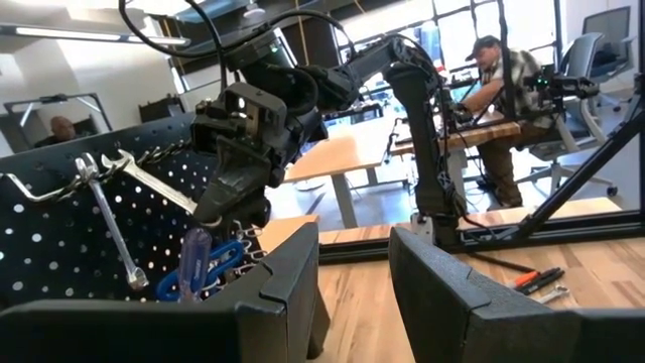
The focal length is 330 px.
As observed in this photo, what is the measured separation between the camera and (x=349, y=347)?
54.7 centimetres

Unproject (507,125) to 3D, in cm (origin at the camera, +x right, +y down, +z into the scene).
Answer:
(110.3, -35.8, 196.6)

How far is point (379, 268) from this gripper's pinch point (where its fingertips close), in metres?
0.66

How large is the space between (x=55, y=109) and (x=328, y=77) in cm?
445.3

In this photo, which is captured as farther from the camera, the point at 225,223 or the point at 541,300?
the point at 541,300

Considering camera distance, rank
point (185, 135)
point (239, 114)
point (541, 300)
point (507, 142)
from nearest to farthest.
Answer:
1. point (239, 114)
2. point (185, 135)
3. point (541, 300)
4. point (507, 142)

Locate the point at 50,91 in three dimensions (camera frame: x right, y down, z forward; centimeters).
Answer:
(-305.5, -103.8, 358.8)

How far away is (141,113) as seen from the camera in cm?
442.5

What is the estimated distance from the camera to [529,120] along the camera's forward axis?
1.96 meters

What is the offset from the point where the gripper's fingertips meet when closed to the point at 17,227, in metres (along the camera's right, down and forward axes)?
(-0.241, 0.013, 0.133)

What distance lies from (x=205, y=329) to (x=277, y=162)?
300 millimetres

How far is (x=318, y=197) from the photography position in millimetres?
3475

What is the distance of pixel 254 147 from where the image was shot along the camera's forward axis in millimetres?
308

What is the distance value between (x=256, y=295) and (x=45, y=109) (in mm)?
4686

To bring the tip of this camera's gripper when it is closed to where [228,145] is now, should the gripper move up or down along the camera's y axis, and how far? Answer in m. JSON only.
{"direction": "up", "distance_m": 0.056}

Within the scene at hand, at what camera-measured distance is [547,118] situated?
192.5cm

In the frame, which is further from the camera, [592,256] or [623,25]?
[623,25]

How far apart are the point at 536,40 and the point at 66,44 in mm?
5340

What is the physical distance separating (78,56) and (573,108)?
4942 millimetres

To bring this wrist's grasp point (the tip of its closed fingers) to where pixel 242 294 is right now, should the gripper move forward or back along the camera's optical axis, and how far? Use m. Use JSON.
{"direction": "back", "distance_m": 0.049}

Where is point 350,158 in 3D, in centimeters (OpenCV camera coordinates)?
(16.6, -17.4, 220.9)

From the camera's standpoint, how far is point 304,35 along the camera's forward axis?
4303mm

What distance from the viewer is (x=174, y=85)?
490.2cm

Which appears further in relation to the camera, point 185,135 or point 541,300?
point 541,300

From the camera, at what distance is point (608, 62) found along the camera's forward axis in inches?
125.77

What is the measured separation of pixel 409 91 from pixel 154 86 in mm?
4964

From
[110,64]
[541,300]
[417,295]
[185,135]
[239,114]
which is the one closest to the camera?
[417,295]
